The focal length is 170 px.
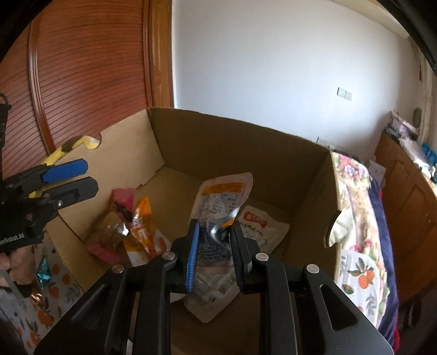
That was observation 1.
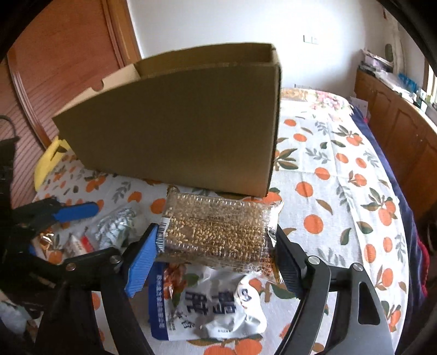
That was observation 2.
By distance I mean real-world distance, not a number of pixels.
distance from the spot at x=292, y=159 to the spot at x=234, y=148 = 0.107 meters.
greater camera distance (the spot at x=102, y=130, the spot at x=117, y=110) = The spot at x=102, y=130.
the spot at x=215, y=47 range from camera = 0.230 meters.
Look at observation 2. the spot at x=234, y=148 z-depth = 0.119 meters.
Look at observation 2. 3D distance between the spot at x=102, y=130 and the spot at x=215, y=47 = 0.238 meters.
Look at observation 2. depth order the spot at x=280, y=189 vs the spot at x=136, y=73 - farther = The spot at x=136, y=73.
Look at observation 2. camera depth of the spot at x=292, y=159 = 0.188 meters.
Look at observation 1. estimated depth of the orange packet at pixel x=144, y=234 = 0.191 meters.
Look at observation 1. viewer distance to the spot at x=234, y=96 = 1.666 meters.
